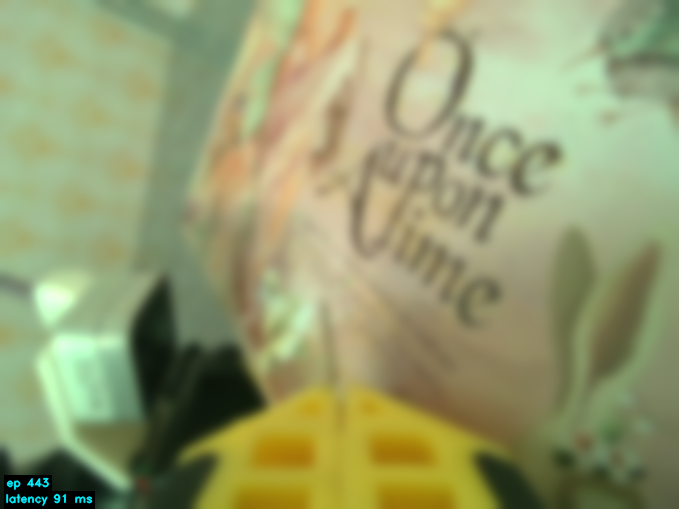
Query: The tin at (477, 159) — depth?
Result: About 90 mm.
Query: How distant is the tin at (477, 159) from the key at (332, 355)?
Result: About 65 mm.
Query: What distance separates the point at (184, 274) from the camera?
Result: About 464 mm.
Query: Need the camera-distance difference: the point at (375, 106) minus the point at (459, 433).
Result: About 49 mm.
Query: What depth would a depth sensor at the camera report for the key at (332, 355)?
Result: About 117 mm.
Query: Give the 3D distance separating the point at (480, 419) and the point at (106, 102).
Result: About 771 mm.
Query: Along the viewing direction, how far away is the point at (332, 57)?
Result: About 139 mm.
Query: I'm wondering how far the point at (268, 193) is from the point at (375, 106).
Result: About 57 mm.
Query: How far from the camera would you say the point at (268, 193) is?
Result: About 157 mm.
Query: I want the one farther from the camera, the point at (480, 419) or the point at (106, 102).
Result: The point at (106, 102).
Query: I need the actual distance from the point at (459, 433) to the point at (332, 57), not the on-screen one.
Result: About 120 mm.
